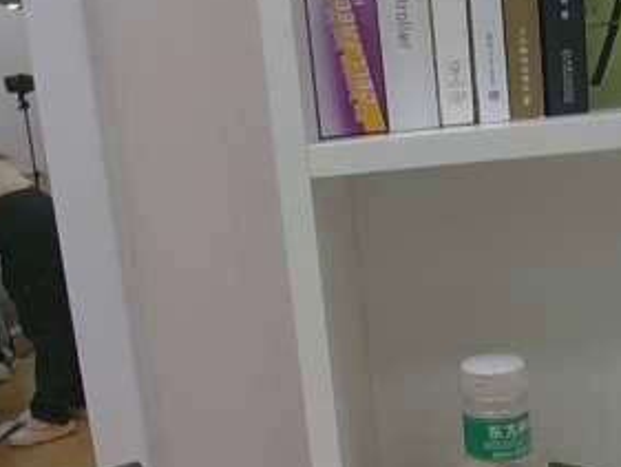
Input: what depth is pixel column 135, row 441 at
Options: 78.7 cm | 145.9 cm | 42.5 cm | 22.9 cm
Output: 78.7 cm
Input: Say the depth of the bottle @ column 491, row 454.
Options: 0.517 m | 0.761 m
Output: 0.517 m
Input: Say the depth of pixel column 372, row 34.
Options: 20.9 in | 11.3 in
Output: 20.9 in
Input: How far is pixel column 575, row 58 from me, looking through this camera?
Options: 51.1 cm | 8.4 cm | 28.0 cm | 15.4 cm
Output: 51.1 cm
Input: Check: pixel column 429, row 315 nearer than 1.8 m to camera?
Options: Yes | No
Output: Yes
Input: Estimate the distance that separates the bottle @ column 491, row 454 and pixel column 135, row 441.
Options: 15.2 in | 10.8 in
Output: 15.2 in
